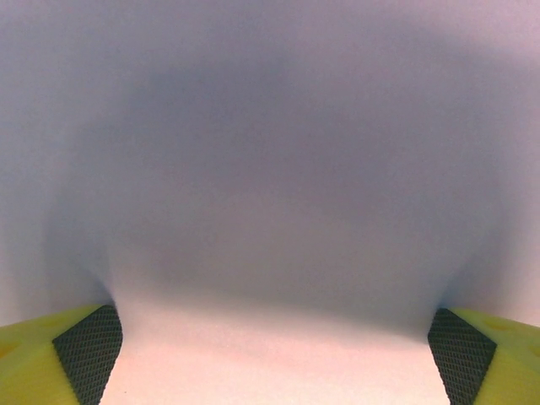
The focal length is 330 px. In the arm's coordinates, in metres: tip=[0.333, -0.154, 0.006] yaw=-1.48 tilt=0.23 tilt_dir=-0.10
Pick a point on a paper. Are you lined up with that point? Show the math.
Paper: at (270, 169)
Going straight down, the gripper lands at: (274, 322)
Offset right in the image ≈ -0.001 m
Offset up in the image ≈ 0.044 m
Image right, in the arm's axes = (cos(yaw), sin(yaw)) = (cos(-1.48), sin(-1.48)) = (0.091, -0.996)
Image up, in the arm's axes = (-sin(yaw), cos(yaw)) = (0.996, 0.091)
Move = offset right × image right + offset up × image up = -0.001 × (0.091, -0.996) + 0.044 × (0.996, 0.091) = (0.044, 0.005) m
Target = tip + move = (0.333, -0.154) + (0.044, 0.005) = (0.377, -0.149) m
Length of the move = √(0.044² + 0.005²) = 0.044 m
Lined up (within 0.02 m)? 0.044 ≥ 0.02, so no
